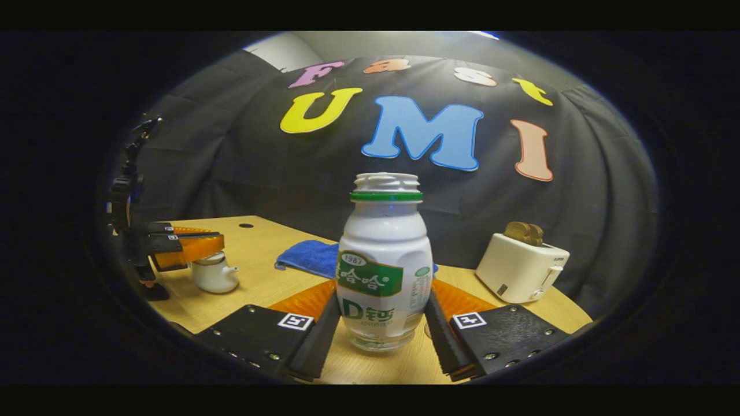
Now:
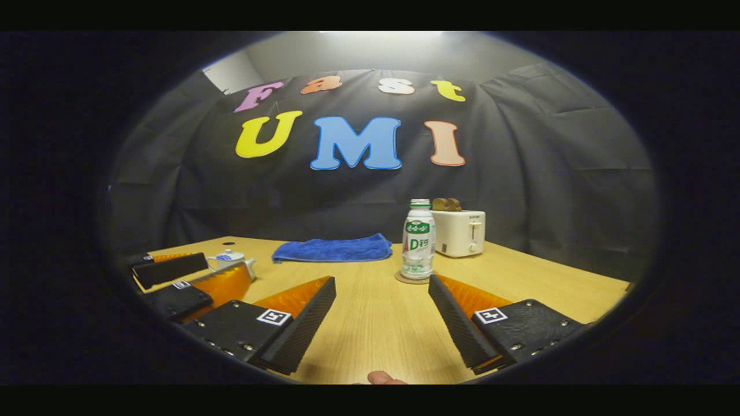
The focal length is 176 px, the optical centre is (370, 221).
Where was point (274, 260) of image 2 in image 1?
[277, 264]
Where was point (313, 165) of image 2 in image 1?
[366, 150]
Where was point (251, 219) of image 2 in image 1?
[283, 202]
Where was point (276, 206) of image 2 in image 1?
[313, 192]
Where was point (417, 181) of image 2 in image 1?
[492, 192]
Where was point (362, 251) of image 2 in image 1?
hidden
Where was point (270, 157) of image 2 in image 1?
[317, 135]
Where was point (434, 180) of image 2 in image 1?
[513, 195]
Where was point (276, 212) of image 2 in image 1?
[311, 199]
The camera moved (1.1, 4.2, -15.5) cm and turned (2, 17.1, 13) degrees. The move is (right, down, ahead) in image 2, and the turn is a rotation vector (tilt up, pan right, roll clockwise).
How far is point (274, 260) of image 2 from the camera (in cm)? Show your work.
Match in image 1: (277, 264)
Lens distortion: too large to triangulate
Depth by eye ~ 41.6 cm
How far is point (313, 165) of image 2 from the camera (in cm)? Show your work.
Match in image 1: (366, 150)
Lens distortion: too large to triangulate
Depth by eye ~ 62.6 cm
